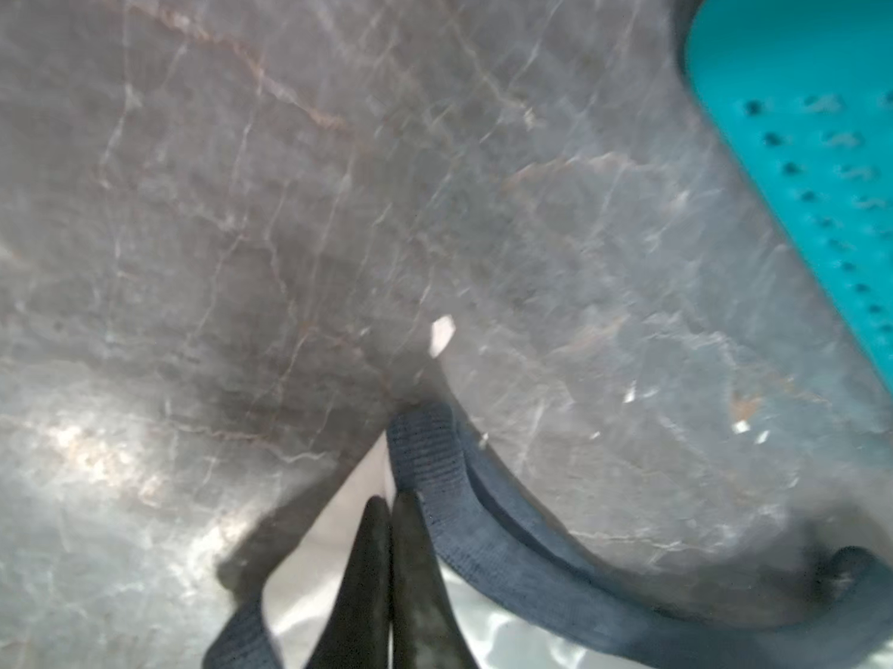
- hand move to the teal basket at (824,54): 9.2 centimeters right, 9.3 centimeters up, 3.4 centimeters forward.
